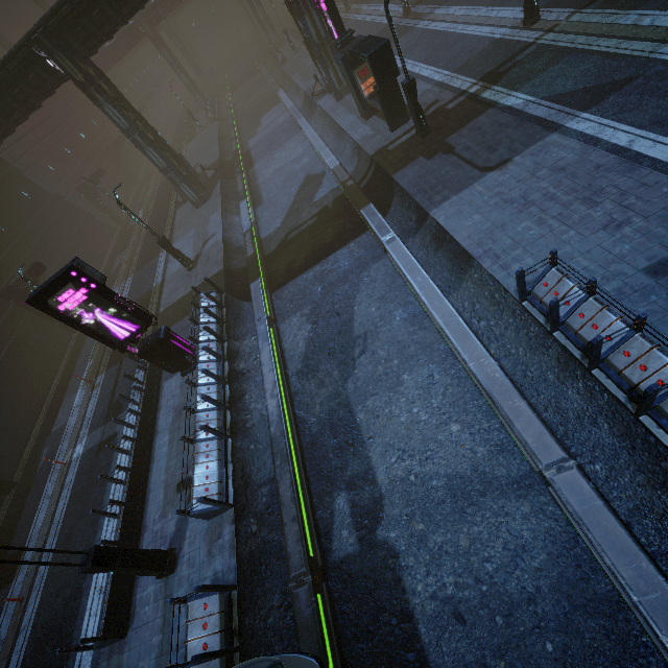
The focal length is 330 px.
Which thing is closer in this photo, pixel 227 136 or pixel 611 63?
pixel 611 63

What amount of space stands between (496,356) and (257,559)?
888 centimetres

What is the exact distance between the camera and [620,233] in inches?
344

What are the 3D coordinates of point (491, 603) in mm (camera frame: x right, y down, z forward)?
(3276, 5626, 6965)

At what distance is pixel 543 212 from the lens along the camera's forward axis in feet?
33.7

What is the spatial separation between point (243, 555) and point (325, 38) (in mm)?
28274

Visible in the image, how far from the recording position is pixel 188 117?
165 ft

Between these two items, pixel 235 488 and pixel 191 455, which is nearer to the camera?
pixel 235 488

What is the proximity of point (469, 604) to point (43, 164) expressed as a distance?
46041mm

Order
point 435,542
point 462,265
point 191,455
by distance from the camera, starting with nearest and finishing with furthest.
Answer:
1. point 435,542
2. point 462,265
3. point 191,455

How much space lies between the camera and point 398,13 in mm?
28953

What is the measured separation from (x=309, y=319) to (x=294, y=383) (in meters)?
3.05

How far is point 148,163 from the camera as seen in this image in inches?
1983

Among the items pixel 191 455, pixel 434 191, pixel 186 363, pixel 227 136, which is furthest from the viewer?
pixel 227 136

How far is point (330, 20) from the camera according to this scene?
18.8 meters

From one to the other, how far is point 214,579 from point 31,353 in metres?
22.0

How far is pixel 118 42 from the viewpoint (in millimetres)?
43500

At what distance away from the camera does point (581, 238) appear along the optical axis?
919 cm

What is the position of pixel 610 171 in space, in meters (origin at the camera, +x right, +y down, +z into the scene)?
(8.18, -4.81, 9.89)

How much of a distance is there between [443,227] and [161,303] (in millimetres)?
17021

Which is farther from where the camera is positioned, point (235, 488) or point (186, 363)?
point (186, 363)

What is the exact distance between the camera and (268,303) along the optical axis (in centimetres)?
1648

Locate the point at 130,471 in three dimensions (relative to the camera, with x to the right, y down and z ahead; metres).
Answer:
(-7.40, 5.00, 12.17)
